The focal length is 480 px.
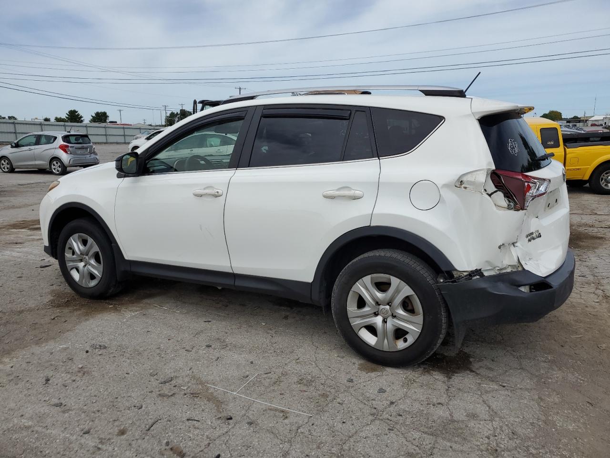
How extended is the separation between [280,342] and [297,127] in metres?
1.63

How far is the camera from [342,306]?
10.8 ft

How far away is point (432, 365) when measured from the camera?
10.8ft

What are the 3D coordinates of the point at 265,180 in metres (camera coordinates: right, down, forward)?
(-0.29, -0.36, 3.54)

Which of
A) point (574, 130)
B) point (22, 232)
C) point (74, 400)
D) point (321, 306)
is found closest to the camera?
point (74, 400)

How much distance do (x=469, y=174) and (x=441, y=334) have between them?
1014mm

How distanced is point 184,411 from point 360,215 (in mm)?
1605

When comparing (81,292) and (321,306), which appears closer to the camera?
(321,306)

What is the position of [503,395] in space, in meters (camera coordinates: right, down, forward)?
(1.21, 1.01, 2.93)

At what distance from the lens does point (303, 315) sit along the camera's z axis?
4.23 m

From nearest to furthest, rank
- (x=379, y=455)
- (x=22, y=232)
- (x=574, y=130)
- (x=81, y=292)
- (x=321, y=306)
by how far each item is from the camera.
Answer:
(x=379, y=455) < (x=321, y=306) < (x=81, y=292) < (x=22, y=232) < (x=574, y=130)

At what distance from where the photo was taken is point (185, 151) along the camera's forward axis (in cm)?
407

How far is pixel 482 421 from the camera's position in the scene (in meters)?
2.66

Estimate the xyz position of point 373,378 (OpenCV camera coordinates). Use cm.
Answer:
(45, 97, 313)

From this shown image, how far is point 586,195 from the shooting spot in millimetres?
11789

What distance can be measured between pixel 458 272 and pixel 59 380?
8.64 ft

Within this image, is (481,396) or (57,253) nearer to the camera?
(481,396)

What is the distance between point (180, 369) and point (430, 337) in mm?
1666

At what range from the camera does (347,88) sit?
3.63 meters

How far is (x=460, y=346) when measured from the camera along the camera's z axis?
348cm

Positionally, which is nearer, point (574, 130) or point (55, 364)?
point (55, 364)

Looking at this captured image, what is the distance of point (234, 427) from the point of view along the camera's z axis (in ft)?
8.61

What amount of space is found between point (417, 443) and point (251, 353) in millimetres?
1415
